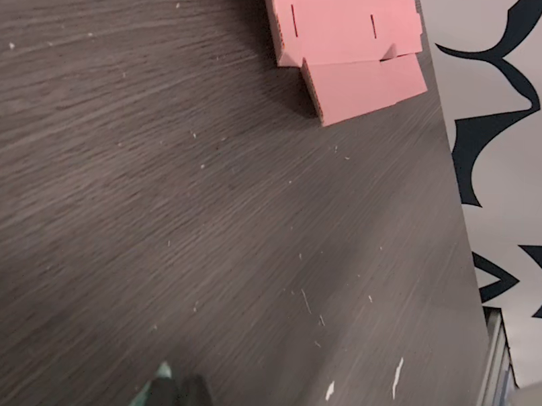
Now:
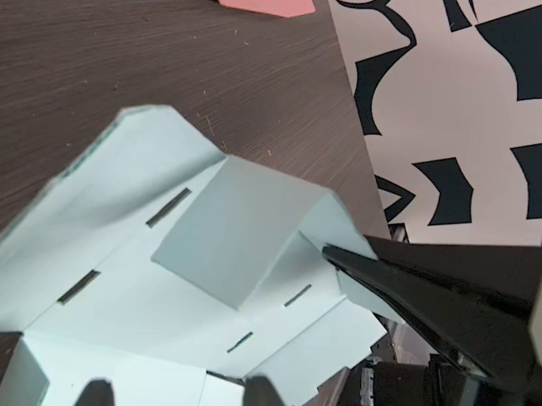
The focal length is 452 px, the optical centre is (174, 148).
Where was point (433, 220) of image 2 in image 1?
[540, 312]
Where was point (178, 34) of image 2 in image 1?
[271, 188]
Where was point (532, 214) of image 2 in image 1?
out of view
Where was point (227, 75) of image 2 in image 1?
[326, 215]
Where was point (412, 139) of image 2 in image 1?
[523, 220]
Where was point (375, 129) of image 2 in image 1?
[474, 200]
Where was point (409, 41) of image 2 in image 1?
[530, 104]
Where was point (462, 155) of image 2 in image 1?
out of view
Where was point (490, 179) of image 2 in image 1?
out of view
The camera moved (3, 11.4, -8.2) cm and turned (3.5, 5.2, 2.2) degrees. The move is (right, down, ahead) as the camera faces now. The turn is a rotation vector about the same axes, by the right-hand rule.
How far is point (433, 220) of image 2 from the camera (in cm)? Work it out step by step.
Match in image 1: (540, 312)
Lens distortion: small, but non-square pixels can throw off triangulation
Depth by eye ≈ 69.1 cm
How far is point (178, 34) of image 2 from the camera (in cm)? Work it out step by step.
Match in image 1: (271, 188)
Lens distortion: small, but non-square pixels can throw off triangulation
Depth by eye ≈ 33.6 cm
